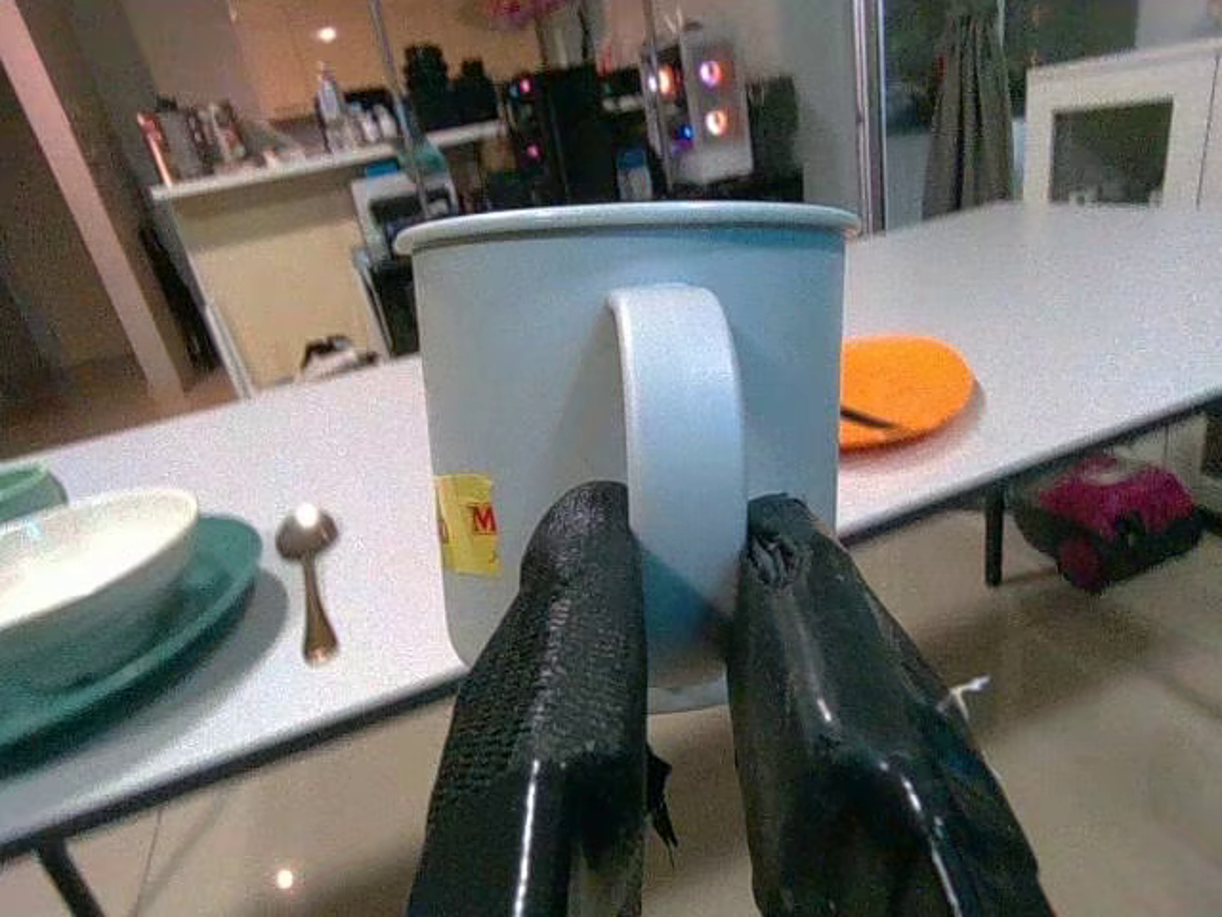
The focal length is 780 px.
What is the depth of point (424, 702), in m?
0.372
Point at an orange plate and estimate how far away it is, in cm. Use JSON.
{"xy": [909, 383], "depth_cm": 56.1}
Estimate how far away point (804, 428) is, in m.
0.122
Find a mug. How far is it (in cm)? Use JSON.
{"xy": [642, 344], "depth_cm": 8.6}
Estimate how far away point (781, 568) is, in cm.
8.0
